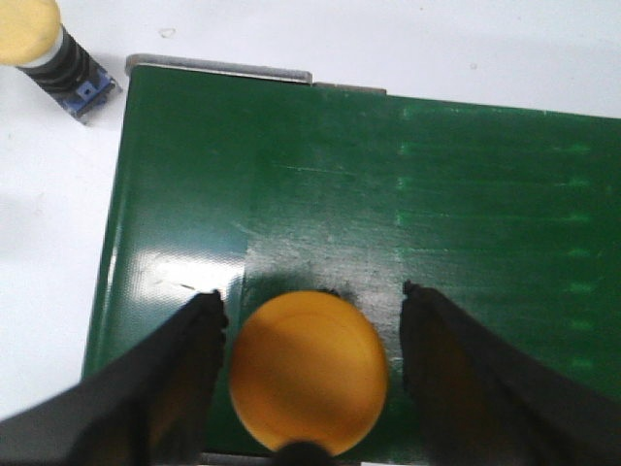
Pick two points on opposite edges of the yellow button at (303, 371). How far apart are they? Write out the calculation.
Physical span ≈ 4.5 cm
Edges: (231, 365), (387, 378)
Span in the image = √((387 − 231)² + (378 − 365)²) = 157 px
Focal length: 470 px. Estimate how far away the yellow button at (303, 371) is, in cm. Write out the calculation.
Depth = focal length × physical span / span in the image = 470 × 4.5 / 157 = 13.5 cm
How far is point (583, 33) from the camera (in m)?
0.302
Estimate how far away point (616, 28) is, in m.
0.305
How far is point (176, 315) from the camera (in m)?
0.104
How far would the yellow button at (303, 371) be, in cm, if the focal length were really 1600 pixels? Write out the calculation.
Depth = focal length × physical span / span in the image = 1600 × 4.5 / 157 = 45.9 cm
